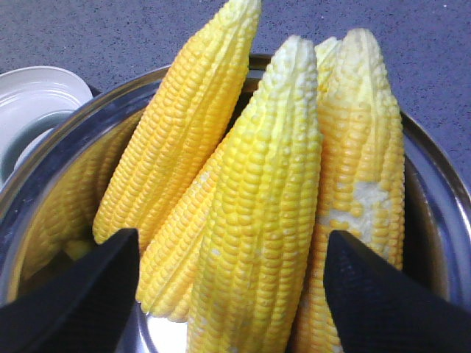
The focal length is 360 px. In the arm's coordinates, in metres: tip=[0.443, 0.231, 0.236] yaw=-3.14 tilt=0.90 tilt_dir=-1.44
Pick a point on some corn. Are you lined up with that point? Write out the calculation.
Corn: pixel (257, 231)
Going straight down, the gripper lands at: (247, 282)
Offset right in the picture ≈ 0.005 m
Offset up in the picture ≈ 0.017 m
Picture right, in the arm's axes = (cos(yaw), sin(yaw)) = (cos(-3.14), sin(-3.14)) = (-1.000, -0.002)
Picture up, in the arm's axes = (-sin(yaw), cos(yaw)) = (0.002, -1.000)
Move = offset right × picture right + offset up × picture up = 0.005 × (-1.000, -0.002) + 0.017 × (0.002, -1.000) = (-0.005, -0.017) m
Target = tip + move = (0.443, 0.231) + (-0.005, -0.017) = (0.438, 0.214) m
Distance to move = √((-0.005)² + (-0.017)²) = 0.018 m
Lined up (within 0.02 m)? 0.018 < 0.02, so yes
